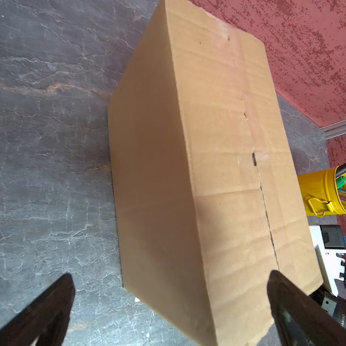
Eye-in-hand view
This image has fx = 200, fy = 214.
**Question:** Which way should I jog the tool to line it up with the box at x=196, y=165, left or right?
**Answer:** right

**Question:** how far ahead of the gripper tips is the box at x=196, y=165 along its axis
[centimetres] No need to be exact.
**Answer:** about 5 centimetres

